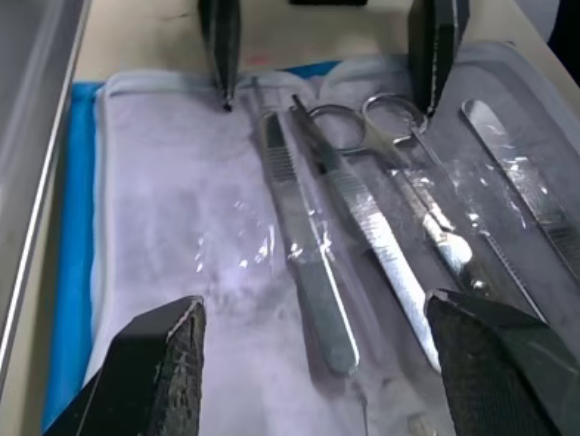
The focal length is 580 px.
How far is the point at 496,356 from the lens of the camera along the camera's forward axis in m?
0.075

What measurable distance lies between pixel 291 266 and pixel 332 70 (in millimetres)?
101

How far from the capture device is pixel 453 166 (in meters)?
0.204

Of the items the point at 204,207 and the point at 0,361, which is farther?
the point at 204,207

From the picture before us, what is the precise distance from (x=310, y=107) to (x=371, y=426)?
123 mm

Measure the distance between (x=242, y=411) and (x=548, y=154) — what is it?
0.141 meters

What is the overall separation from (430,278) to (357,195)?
3.8 cm

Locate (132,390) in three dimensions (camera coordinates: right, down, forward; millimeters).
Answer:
(-19, 20, 67)

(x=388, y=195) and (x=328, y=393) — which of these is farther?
(x=388, y=195)

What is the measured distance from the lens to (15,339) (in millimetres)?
155

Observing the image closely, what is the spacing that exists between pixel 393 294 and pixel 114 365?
0.110 metres

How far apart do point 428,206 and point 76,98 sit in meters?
0.136

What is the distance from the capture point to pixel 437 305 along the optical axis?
101mm

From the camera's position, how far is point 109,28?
0.265m

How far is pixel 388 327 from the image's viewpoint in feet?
0.528

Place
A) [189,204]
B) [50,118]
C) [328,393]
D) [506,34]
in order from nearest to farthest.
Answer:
1. [328,393]
2. [189,204]
3. [50,118]
4. [506,34]

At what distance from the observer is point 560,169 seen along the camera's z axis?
0.671ft

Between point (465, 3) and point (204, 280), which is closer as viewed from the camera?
point (204, 280)

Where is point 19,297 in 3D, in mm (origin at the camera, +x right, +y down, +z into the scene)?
(-78, 23, 163)

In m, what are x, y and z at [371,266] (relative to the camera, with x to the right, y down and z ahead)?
(0.024, 0.015, 0.174)

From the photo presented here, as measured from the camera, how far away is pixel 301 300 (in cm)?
16.5

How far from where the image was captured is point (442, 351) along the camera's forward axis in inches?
3.87

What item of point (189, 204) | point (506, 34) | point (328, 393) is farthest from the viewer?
point (506, 34)
